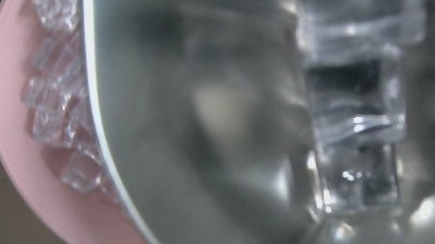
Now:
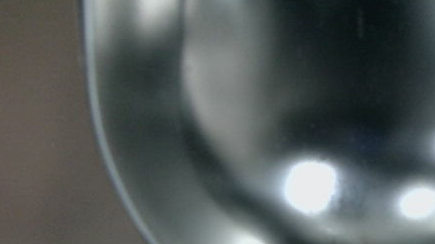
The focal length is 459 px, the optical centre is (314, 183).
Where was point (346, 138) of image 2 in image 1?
out of view
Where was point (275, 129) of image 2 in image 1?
out of view
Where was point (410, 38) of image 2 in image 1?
out of view
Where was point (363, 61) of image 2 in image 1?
out of view
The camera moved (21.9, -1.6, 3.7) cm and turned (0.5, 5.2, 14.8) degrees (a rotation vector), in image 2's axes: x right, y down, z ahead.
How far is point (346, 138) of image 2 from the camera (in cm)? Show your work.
Same point in image 1: out of view, so can't triangulate
Estimated depth ≈ 13.2 cm
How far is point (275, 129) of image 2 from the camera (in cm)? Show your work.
Same point in image 1: out of view, so can't triangulate
Estimated depth ≈ 13.1 cm
